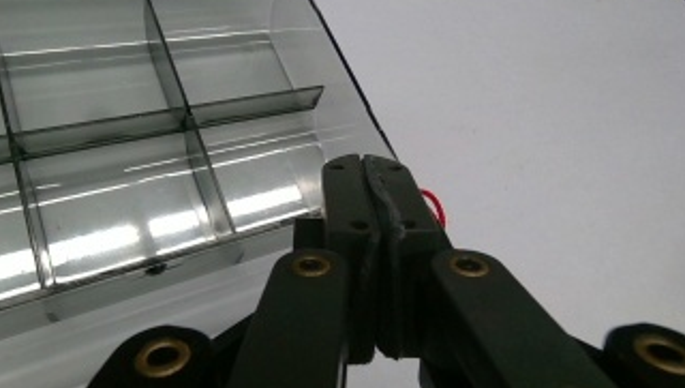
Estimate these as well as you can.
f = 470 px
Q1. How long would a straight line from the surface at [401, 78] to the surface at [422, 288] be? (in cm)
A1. Roughly 19.2 centimetres

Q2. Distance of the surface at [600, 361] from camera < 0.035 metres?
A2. No

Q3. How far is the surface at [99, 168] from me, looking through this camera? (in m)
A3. Roughly 0.175 metres

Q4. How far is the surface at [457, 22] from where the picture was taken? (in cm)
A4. Roughly 29.4 centimetres

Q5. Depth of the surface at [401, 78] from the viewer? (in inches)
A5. Roughly 10.0 inches

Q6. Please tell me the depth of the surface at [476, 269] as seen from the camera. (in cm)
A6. Roughly 7.5 centimetres

